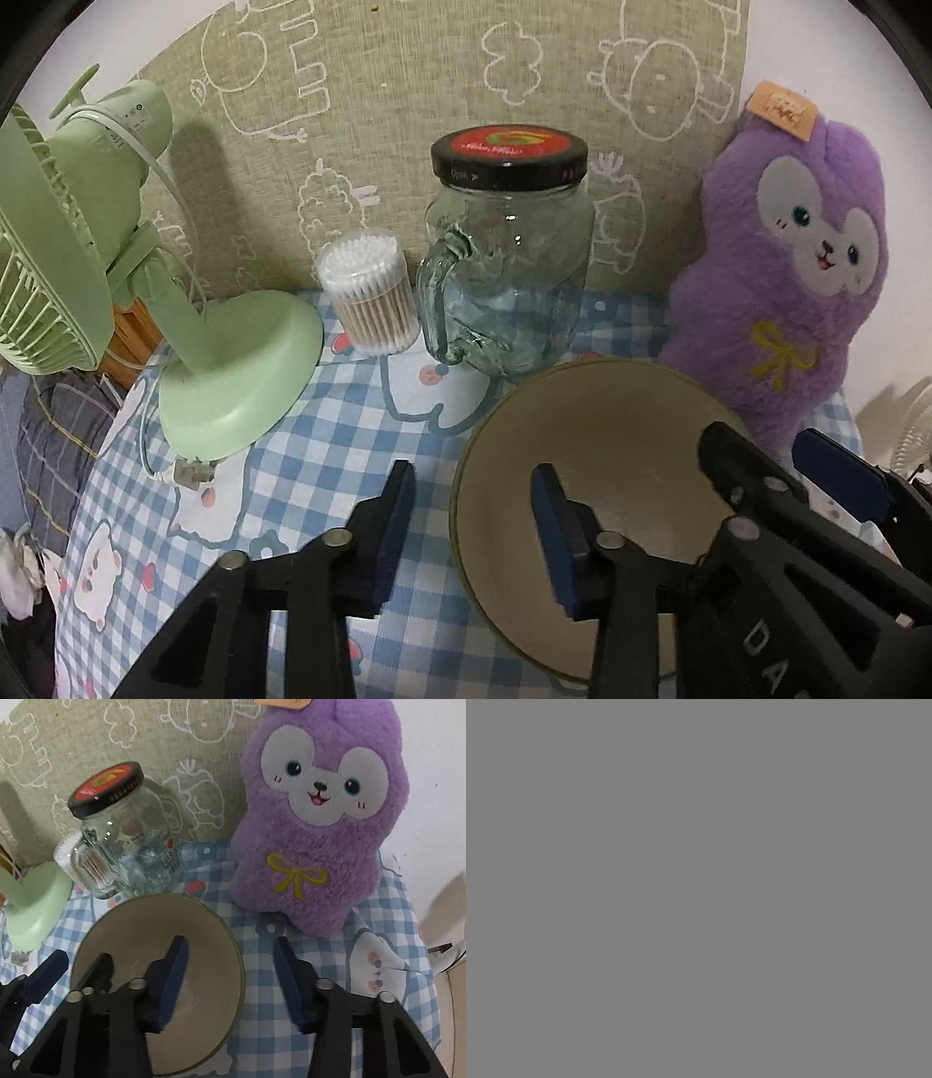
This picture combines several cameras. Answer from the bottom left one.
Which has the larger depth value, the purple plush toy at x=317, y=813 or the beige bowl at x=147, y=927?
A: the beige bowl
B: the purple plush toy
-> A
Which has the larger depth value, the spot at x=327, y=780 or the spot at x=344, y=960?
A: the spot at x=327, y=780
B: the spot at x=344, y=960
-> B
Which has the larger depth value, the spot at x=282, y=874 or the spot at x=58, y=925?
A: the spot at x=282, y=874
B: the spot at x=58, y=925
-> B
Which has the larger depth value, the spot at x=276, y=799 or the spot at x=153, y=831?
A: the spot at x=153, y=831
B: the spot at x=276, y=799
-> A
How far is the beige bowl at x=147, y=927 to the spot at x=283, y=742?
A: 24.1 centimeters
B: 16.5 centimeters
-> B
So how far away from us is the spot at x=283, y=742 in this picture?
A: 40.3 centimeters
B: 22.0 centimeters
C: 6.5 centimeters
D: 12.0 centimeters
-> D
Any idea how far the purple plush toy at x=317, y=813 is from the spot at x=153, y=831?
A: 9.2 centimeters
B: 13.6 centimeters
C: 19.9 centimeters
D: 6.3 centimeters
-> B
